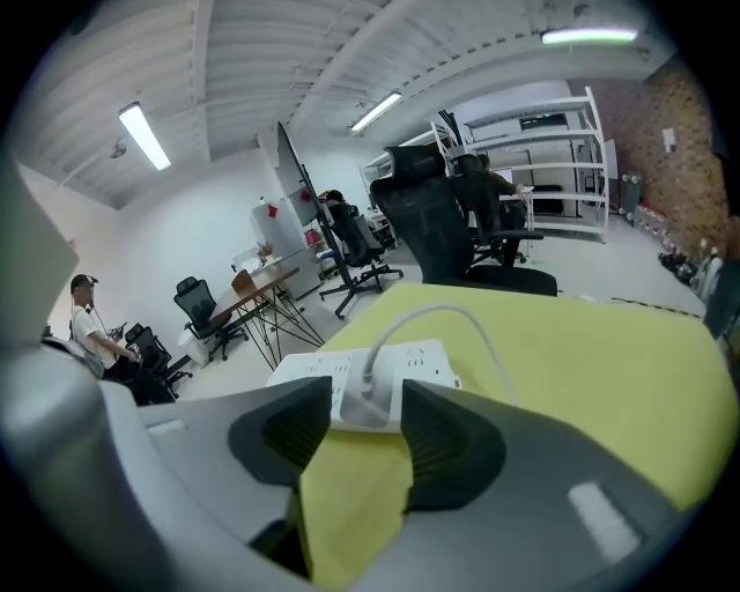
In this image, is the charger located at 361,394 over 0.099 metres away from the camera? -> yes
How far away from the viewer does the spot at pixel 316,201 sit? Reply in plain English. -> The spot at pixel 316,201 sits about 1.06 metres away.
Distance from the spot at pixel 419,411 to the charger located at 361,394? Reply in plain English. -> Around 0.08 metres, point to point.
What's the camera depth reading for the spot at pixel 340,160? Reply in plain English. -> Estimated at 3.11 metres.
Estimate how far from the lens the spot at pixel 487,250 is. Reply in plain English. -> It's roughly 1.62 metres from the lens.
